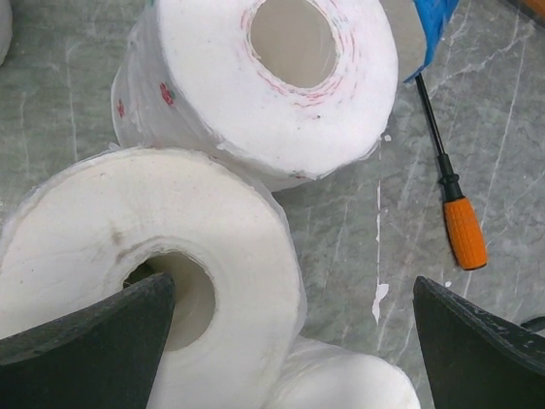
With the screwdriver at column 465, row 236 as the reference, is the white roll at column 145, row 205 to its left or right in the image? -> Left.
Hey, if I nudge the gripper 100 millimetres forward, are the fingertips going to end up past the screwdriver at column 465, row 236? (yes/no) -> No.
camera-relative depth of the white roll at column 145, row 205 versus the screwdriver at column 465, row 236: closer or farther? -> Closer.
